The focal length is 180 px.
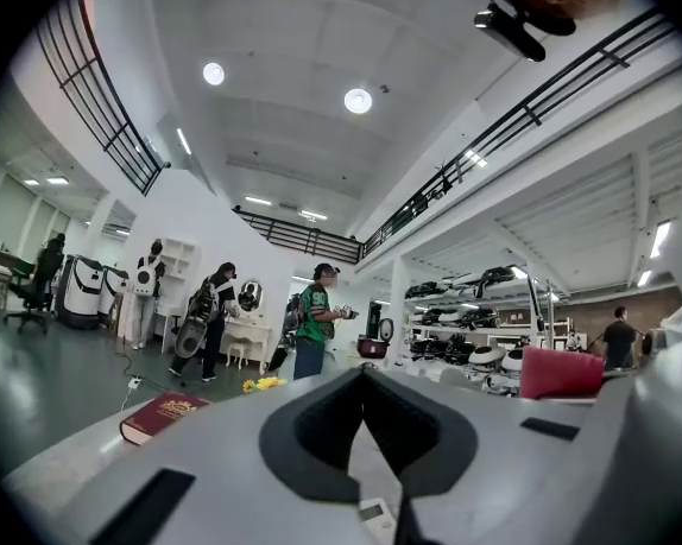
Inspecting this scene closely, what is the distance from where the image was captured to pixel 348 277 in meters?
5.59

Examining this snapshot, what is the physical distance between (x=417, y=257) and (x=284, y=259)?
2.77 m

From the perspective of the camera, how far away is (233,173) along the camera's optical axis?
577.5 cm

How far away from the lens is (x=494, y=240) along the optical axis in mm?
2193

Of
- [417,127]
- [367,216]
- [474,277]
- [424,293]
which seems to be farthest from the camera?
[367,216]

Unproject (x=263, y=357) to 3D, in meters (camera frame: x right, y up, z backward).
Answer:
(-1.346, -1.437, -2.760)

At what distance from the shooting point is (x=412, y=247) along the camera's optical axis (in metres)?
2.86

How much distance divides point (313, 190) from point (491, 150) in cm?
562.0

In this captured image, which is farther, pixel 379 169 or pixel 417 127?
pixel 379 169

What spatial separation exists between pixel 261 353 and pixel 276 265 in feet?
5.63

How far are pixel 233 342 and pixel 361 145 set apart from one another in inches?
227.71

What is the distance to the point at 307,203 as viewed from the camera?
6913mm

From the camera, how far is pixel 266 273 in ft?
11.37

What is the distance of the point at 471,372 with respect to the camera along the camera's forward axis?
52.87 inches

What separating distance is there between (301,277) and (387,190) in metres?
3.62

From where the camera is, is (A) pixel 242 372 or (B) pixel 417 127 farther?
(B) pixel 417 127

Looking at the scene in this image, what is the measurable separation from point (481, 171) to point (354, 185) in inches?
200.81

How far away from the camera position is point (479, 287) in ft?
4.93

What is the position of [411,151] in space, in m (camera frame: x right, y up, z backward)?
(1.698, 3.062, -3.806)

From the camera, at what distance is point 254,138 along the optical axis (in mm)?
4544

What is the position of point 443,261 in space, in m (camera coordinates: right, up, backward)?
(2.270, 0.257, -3.593)

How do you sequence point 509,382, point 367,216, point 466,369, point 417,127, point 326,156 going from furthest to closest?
point 367,216 > point 326,156 > point 417,127 > point 466,369 > point 509,382
